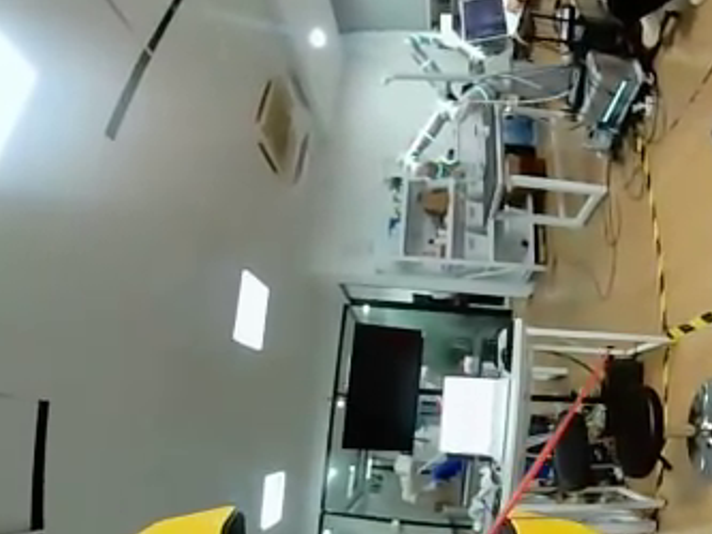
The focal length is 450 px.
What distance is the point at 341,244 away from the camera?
16.491 ft

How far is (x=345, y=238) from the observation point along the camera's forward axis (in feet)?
16.50

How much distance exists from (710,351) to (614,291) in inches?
43.08

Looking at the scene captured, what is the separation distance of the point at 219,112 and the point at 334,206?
2.28 m

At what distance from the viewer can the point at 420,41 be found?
2.96 m

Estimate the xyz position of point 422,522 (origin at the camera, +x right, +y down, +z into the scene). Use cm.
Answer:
(84.2, 324.9, 506.3)

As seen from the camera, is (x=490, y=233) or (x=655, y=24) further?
(x=490, y=233)

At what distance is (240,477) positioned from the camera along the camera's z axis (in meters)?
3.48

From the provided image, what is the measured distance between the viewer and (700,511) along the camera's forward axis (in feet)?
3.63

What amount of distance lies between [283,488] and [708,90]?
4945mm

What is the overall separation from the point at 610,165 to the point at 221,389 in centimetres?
313.5

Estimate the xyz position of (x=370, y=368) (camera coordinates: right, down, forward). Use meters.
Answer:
(0.071, 0.485, 2.122)

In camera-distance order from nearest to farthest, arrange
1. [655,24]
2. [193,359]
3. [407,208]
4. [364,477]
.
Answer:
[655,24]
[193,359]
[407,208]
[364,477]

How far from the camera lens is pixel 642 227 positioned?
2.02 meters

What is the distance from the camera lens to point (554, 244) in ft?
12.57

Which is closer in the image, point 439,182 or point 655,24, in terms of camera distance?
point 655,24

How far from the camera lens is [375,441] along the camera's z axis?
6.662 feet

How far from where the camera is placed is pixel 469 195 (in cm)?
464.0

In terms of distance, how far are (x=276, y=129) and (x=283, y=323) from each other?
6.258ft

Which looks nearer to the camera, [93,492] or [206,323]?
[93,492]

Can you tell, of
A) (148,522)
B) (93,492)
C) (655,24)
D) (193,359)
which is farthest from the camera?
(193,359)

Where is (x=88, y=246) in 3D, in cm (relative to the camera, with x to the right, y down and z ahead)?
(-124.9, -12.8, 185.1)

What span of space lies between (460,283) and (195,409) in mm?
3122
